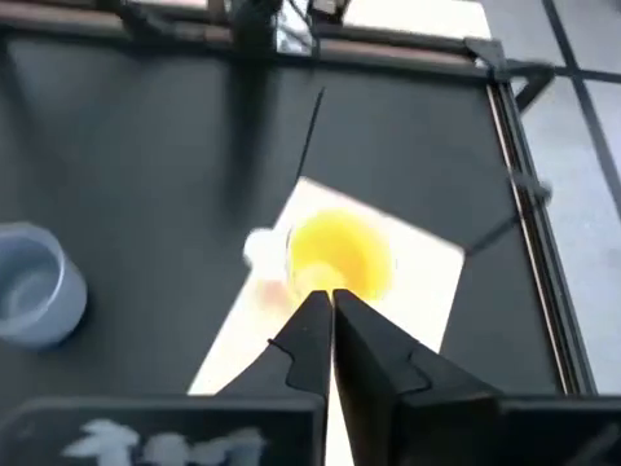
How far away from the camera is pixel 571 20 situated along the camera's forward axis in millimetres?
2210

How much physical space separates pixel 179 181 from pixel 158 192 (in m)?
0.026

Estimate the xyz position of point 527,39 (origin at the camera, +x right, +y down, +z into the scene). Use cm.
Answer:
(104.4, -93.5, 207.7)

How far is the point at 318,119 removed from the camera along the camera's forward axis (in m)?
0.548

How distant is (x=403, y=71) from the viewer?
0.606 m

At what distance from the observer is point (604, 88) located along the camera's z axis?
1.996 meters

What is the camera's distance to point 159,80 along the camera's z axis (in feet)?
1.732

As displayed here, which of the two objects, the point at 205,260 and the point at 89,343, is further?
the point at 205,260

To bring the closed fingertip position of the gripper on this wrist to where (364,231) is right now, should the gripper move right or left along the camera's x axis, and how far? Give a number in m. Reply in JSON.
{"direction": "right", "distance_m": 0.037}

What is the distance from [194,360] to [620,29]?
277.7cm

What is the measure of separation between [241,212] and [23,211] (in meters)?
0.230

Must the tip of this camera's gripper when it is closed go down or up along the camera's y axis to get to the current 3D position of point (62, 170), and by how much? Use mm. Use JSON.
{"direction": "up", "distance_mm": 89}

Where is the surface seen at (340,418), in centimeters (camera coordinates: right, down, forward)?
(2.6, 16.2, 36.8)

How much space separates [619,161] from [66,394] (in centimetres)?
211.7

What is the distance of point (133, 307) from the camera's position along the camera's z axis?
1.347ft

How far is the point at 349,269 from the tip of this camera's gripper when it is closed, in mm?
222

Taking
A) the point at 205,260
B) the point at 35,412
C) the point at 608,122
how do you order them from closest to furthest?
1. the point at 35,412
2. the point at 205,260
3. the point at 608,122

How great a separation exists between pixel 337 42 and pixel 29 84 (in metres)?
0.408

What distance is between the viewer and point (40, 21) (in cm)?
51.5

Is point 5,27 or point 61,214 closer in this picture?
point 61,214

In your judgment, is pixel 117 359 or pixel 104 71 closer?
pixel 117 359

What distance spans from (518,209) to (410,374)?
543 mm

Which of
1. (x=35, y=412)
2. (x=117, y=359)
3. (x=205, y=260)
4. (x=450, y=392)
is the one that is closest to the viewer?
(x=35, y=412)

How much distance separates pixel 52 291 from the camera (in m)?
0.397

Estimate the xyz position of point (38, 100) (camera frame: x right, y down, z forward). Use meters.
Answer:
(-0.327, -0.159, 0.483)

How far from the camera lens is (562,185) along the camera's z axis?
168.4 cm

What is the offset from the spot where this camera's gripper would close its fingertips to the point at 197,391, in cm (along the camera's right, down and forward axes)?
(-10.2, 11.8, 24.6)
